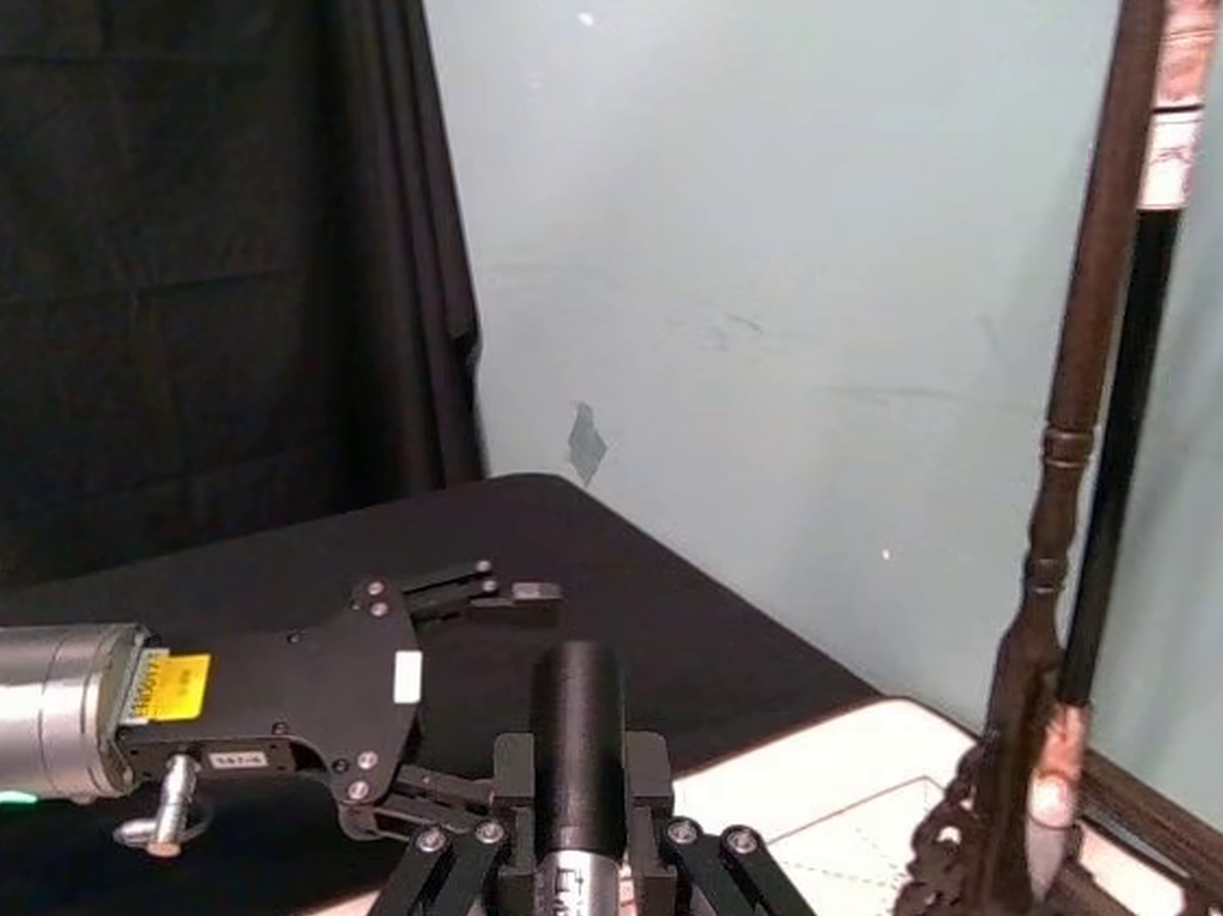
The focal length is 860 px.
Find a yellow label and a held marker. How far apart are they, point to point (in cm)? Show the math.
Yellow label: at (177, 677), depth: about 28.2 cm
Held marker: at (582, 719), depth: about 15.2 cm
Gap in the image plane: about 12.9 cm
Depth gap = 28.2 - 15.2 = 13.0 cm
Total distance = sqrt(gap in the image plane^2 + depth gap^2) = sqrt(12.9^2 + 13.0^2) = 18.3 cm
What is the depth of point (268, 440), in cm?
92.5
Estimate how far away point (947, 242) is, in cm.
37.8
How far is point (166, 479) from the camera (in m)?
0.882
